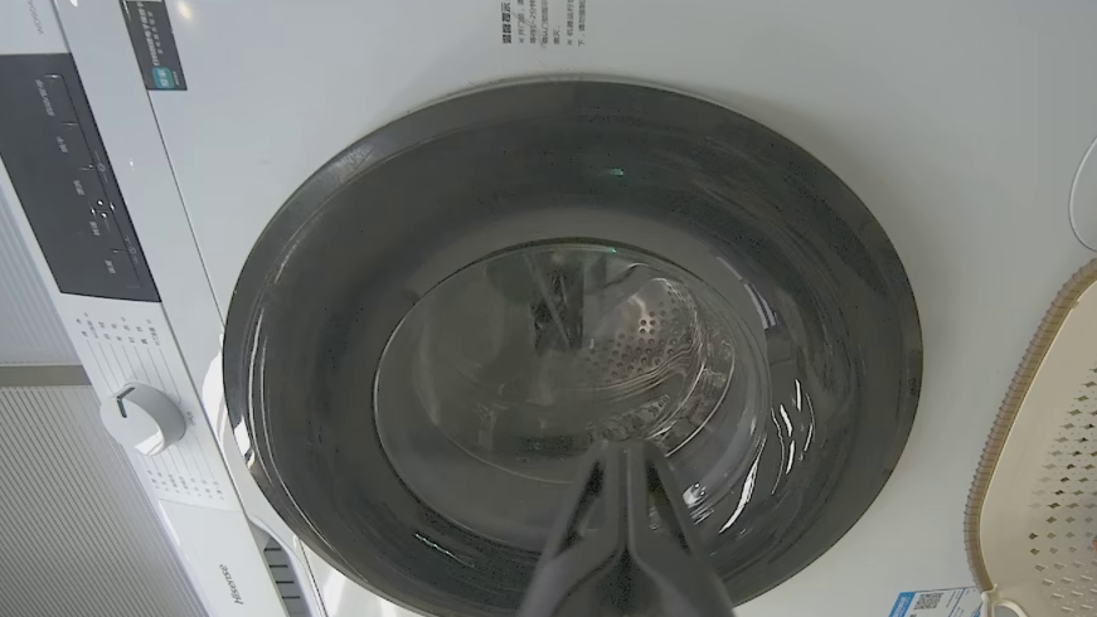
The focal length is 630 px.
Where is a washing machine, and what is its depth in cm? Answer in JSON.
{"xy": [481, 208], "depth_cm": 35.5}
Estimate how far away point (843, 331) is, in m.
0.399
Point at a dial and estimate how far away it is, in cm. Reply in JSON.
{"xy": [145, 422], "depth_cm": 44.5}
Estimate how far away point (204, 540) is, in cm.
52.7
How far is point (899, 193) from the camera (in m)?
0.393
